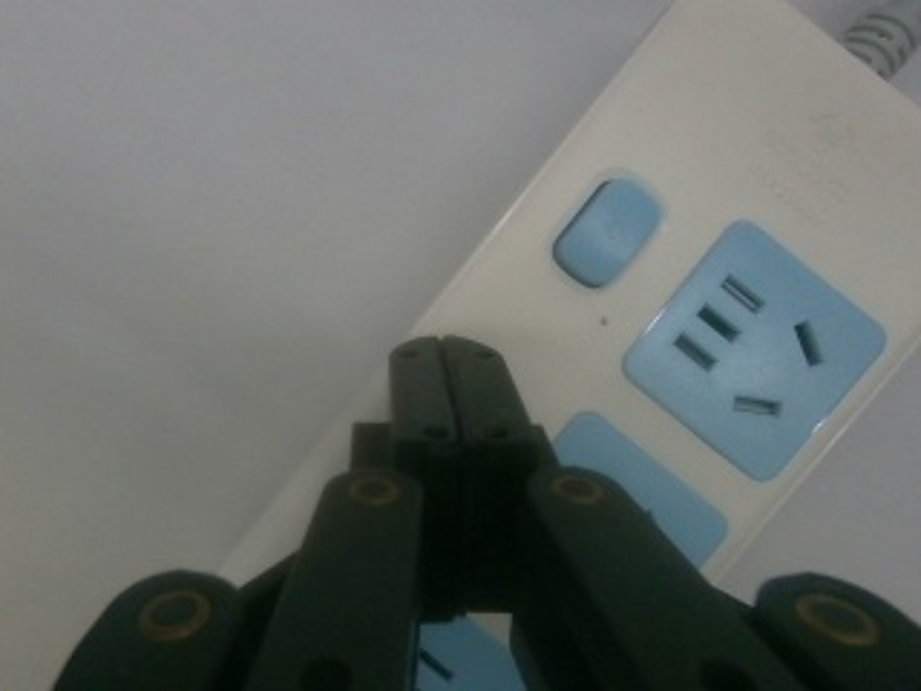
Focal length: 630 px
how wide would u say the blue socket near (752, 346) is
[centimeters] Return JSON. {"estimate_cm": 3.5}
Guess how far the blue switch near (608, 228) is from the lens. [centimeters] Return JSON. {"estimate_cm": 10.8}
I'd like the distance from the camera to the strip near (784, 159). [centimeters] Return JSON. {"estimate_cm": 10.8}
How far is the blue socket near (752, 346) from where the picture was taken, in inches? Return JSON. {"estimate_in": 4.3}
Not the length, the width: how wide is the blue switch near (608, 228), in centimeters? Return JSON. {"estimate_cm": 1.2}
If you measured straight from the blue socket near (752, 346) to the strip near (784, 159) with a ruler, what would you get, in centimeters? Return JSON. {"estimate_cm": 3.3}
